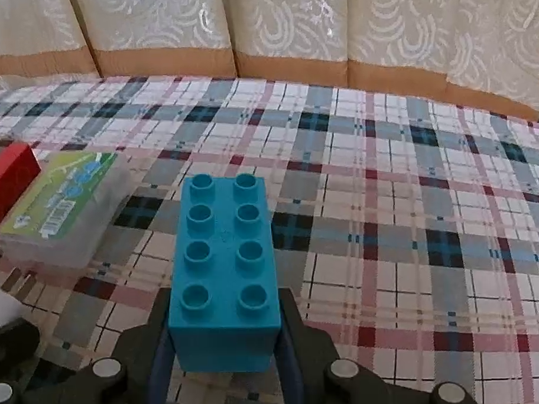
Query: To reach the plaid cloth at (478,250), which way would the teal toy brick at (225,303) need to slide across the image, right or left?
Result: Right
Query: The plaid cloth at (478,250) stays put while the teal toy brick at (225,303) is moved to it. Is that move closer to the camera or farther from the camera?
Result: Farther
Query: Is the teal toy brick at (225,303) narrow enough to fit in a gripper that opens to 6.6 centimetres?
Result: Yes
